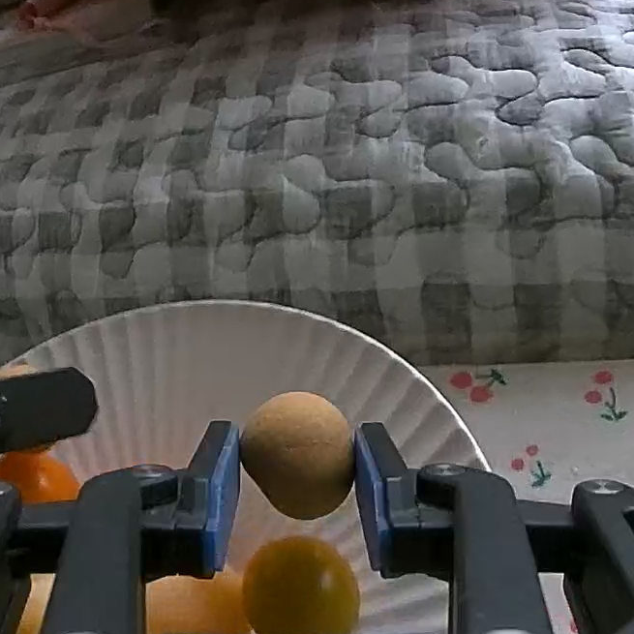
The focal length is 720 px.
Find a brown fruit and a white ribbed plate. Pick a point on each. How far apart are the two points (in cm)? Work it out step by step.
Brown fruit: pixel (298, 443), depth: about 13.7 cm
White ribbed plate: pixel (168, 369), depth: about 23.5 cm
Difference in the image plane: about 4.3 cm
Depth difference = 23.5 - 13.7 = 9.8 cm
Total distance = sqrt(difference in the image plane^2 + depth difference^2) = sqrt(4.3^2 + 9.8^2) = 10.7 cm
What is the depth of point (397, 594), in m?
0.16
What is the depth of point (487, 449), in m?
0.21
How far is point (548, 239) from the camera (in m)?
0.22
